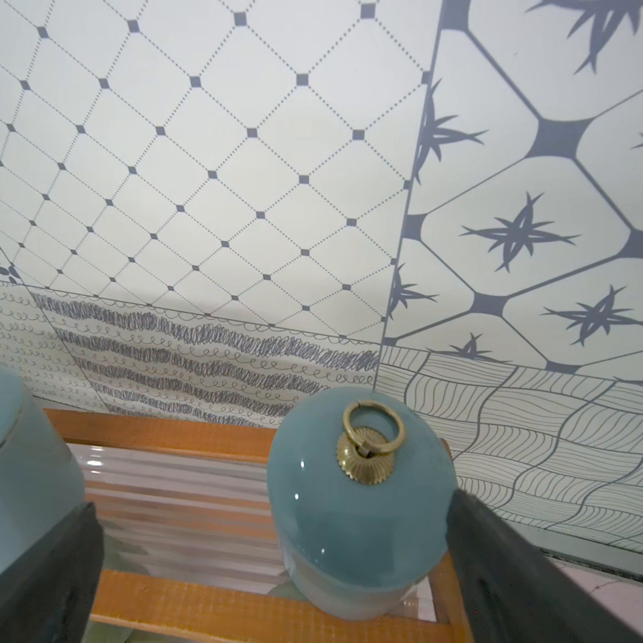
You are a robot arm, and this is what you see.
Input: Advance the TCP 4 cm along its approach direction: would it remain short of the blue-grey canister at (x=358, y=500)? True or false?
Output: False.
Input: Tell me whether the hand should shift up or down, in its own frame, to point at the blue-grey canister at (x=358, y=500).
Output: Down.
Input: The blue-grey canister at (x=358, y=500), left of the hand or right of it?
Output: Right.
